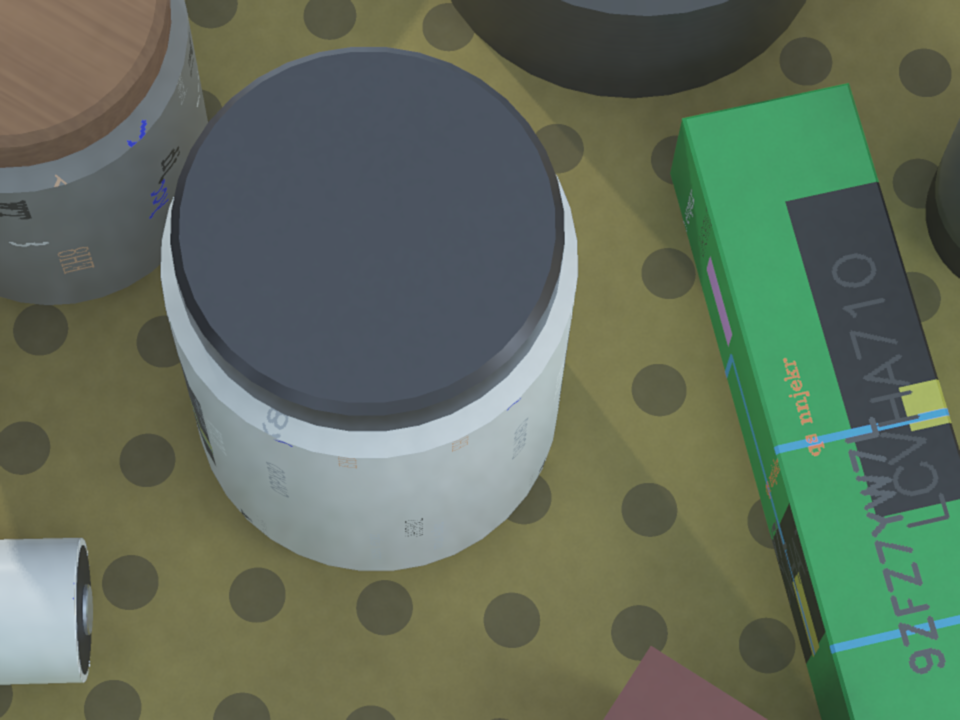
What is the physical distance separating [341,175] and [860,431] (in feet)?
0.478

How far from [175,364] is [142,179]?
64 mm

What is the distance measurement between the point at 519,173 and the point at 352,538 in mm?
107

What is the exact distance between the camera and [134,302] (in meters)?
0.685

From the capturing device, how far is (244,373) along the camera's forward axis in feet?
1.823

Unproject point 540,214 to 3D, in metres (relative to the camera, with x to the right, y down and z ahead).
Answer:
(0.012, -0.029, 0.565)

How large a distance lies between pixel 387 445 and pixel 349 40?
0.171 meters

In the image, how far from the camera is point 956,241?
2.218 feet

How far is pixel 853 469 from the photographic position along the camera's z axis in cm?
63.7

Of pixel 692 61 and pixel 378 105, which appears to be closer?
pixel 378 105

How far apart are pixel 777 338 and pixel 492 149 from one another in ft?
0.355

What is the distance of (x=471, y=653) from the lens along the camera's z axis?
2.163 feet

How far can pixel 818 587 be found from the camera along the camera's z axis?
0.628 m

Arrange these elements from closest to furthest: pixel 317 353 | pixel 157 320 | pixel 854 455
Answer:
pixel 317 353
pixel 854 455
pixel 157 320

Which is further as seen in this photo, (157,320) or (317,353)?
(157,320)

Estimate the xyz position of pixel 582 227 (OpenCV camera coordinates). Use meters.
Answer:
(0.025, -0.033, 0.693)

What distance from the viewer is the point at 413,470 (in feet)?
1.909

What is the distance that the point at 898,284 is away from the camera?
2.137ft

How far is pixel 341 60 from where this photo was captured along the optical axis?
22.64 inches

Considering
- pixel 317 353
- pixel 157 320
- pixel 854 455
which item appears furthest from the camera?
pixel 157 320

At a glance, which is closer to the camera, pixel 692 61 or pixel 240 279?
pixel 240 279

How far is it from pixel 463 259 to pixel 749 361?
0.109 metres

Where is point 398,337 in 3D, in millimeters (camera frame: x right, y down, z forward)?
(-16, -4, 557)
